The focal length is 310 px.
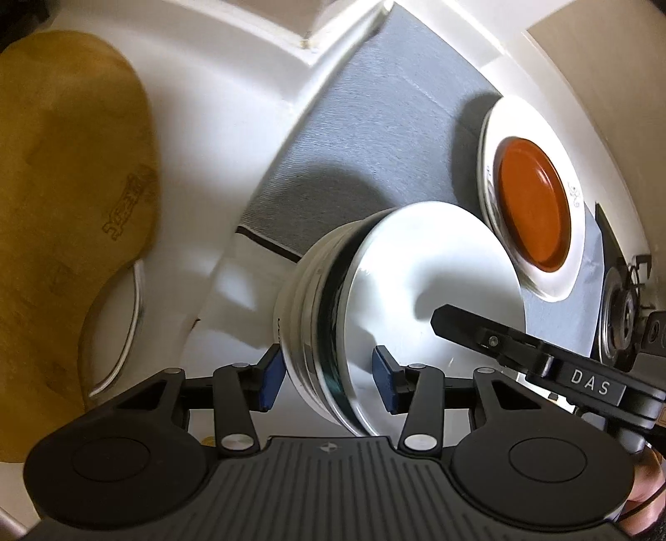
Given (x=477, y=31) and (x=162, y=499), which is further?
(x=477, y=31)

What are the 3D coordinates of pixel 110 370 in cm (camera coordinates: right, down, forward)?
(-13.2, 5.3, 14.7)

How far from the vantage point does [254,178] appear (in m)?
0.189

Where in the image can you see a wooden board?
(67, 199)

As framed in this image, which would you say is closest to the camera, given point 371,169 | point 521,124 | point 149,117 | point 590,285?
point 149,117

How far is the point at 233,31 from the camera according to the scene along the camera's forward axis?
0.144 m

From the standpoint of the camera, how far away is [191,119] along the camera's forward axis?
173 mm

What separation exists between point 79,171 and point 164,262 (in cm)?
8.3

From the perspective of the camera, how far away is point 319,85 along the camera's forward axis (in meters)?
0.208

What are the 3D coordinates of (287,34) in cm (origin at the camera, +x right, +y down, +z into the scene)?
(-2.8, -14.9, 14.7)

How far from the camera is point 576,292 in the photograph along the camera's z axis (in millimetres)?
348

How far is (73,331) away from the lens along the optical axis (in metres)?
0.133

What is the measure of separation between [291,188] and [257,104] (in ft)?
0.225

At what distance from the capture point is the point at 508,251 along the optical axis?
0.806 ft

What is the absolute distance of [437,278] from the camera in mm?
162

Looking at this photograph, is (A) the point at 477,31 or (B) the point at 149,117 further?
(A) the point at 477,31

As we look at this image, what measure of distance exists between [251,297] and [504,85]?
41.9 cm

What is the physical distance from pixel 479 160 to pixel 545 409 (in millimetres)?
234

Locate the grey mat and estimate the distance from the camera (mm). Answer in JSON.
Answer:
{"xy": [366, 137], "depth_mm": 220}
